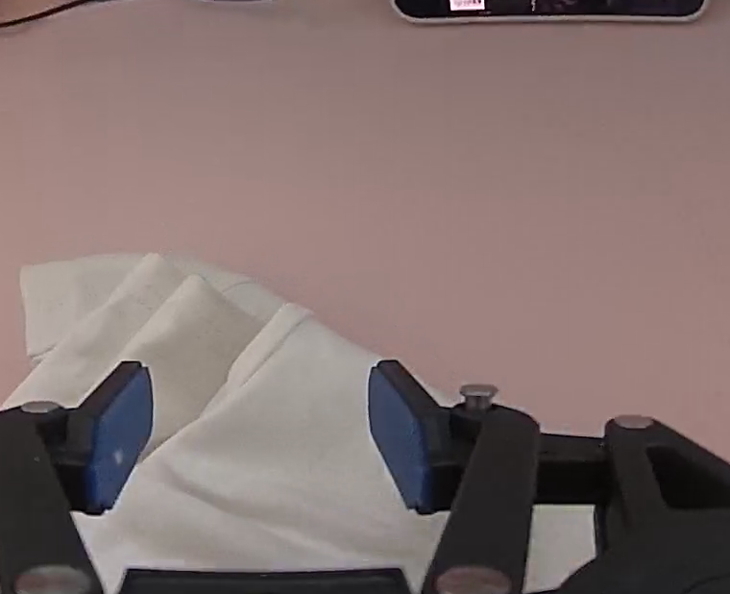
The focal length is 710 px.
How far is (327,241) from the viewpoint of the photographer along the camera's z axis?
282 millimetres

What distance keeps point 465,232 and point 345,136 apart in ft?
0.24

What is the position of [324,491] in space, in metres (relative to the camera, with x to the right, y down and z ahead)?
(-0.011, 0.057, 0.201)

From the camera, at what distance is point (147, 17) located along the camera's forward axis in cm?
37.9

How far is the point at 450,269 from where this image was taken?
0.26m

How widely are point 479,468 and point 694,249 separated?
0.634ft

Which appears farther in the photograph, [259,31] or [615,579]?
[259,31]

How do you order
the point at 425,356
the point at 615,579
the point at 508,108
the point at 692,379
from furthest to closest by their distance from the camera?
1. the point at 508,108
2. the point at 425,356
3. the point at 692,379
4. the point at 615,579

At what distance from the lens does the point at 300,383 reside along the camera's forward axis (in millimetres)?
230

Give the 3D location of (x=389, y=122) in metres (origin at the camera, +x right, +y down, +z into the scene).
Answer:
(0.011, -0.075, 0.300)

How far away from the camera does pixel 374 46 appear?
322 mm

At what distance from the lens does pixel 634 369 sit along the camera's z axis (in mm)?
230

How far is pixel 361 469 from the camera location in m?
0.20

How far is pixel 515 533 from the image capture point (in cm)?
7.0

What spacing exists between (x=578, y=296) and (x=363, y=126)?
0.12 meters

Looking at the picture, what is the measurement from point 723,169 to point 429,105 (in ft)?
0.42

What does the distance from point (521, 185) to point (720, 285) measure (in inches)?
3.43

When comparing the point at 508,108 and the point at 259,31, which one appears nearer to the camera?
the point at 508,108

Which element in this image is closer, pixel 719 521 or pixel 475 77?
pixel 719 521

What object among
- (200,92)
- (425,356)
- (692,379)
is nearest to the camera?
(692,379)

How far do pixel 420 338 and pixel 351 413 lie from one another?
0.144ft

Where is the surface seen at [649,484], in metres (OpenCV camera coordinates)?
(0.035, 0.023, 0.080)

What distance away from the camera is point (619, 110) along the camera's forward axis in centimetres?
27.4
